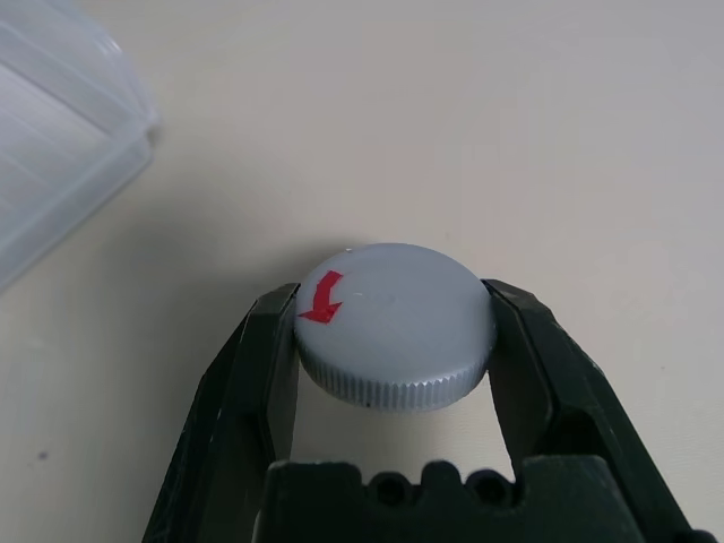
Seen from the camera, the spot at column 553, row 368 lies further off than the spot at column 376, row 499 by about 2.5 centimeters.
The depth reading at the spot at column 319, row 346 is 10.3 centimeters.
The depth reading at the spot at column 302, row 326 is 10.8 centimeters.
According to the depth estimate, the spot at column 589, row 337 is 16.9 centimeters from the camera.
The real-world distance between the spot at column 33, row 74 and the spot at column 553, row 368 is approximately 23.2 centimeters.
